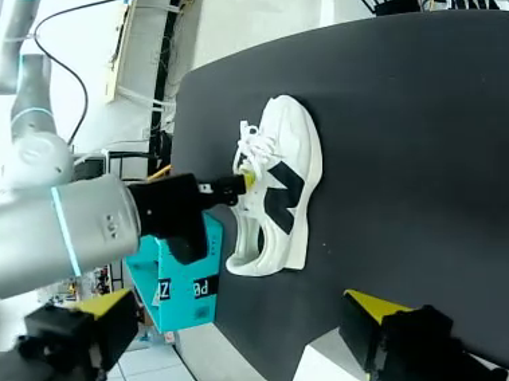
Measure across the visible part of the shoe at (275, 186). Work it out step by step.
Actual size ≈ 27.8 cm
Opposite edges: (269, 273), (283, 95)
Size in pixels = √((283 − 269)² + (273 − 95)²) = 179 px
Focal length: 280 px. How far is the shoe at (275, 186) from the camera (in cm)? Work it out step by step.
Distance = focal length × actual size ÷ size in pixels = 280 × 27.8 ÷ 179 = 43.5 cm
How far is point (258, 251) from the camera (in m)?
0.475
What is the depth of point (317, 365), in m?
0.241
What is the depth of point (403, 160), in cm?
30.4
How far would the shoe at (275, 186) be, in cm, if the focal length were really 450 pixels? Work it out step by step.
Distance = focal length × actual size ÷ size in pixels = 450 × 27.8 ÷ 179 = 69.9 cm
